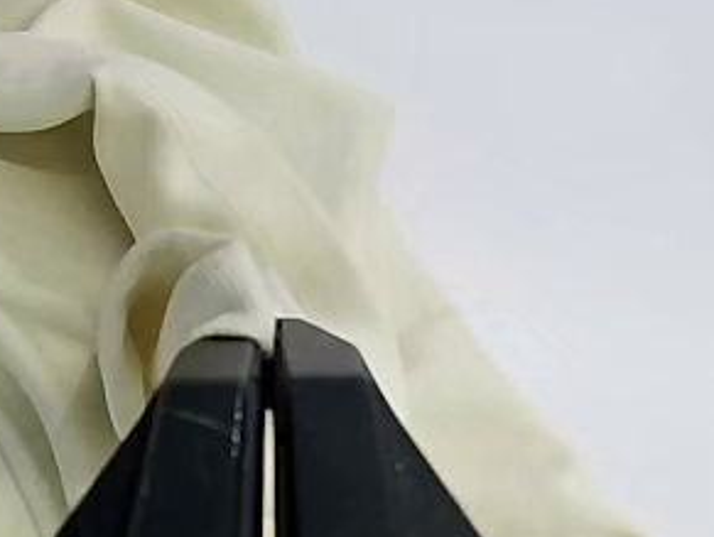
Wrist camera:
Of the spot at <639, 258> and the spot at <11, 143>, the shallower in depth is the spot at <11, 143>.
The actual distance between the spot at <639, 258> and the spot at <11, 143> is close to 242 millimetres.
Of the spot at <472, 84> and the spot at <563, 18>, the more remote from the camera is the spot at <563, 18>.
